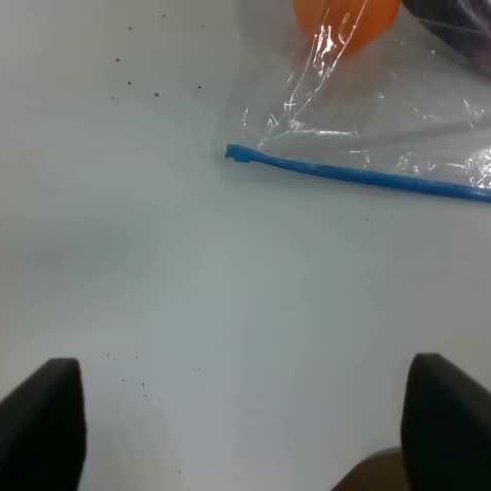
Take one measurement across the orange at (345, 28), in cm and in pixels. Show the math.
Real span ≈ 6.1 cm
Edges: (300, 28), (387, 28)
Apparent span = 387 - 300 = 87 px
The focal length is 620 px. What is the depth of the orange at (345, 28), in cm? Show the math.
Depth = focal length · real span / apparent span = 620 · 6.1 / 87 = 43.5 cm
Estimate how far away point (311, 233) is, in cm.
41.4
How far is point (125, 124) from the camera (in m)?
0.434
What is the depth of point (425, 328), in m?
0.389
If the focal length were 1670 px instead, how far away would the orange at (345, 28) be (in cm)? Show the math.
Depth = focal length · real span / apparent span = 1670 · 6.1 / 87 = 117.1 cm
